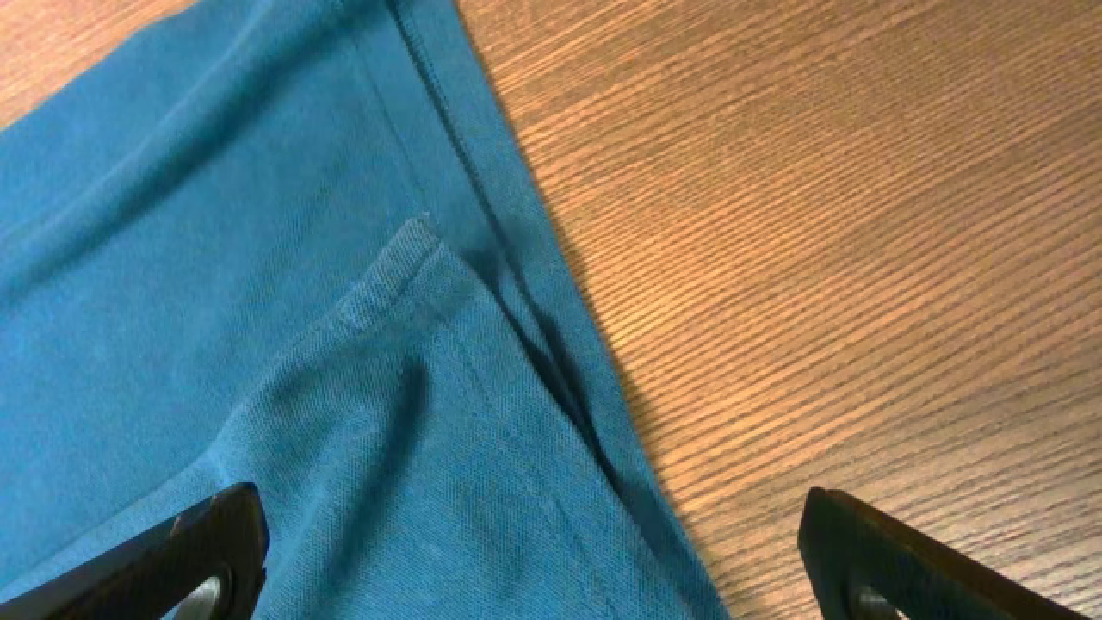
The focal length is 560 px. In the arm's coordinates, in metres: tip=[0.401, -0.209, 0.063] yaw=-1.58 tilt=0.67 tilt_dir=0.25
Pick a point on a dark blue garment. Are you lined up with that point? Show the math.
Dark blue garment: pixel (297, 324)
Where the gripper would land, going straight down: (594, 478)
Gap right in the image ~ -0.106 m
Gap up in the image ~ 0.050 m
Image right, in the arm's axes = (cos(yaw), sin(yaw)) = (cos(-1.58), sin(-1.58)) = (-0.009, -1.000)
Image up, in the arm's axes = (-sin(yaw), cos(yaw)) = (1.000, -0.009)
Move = gap right * image right + gap up * image up = -0.106 * (-0.009, -1.000) + 0.050 * (1.000, -0.009) = (0.051, 0.106) m
New position = tip + move = (0.401, -0.209) + (0.051, 0.106) = (0.452, -0.103) m
Length of the move = sqrt(0.051**2 + 0.106**2) = 0.118 m
Lined up (within 0.02 m)? 0.118 >= 0.02, so no
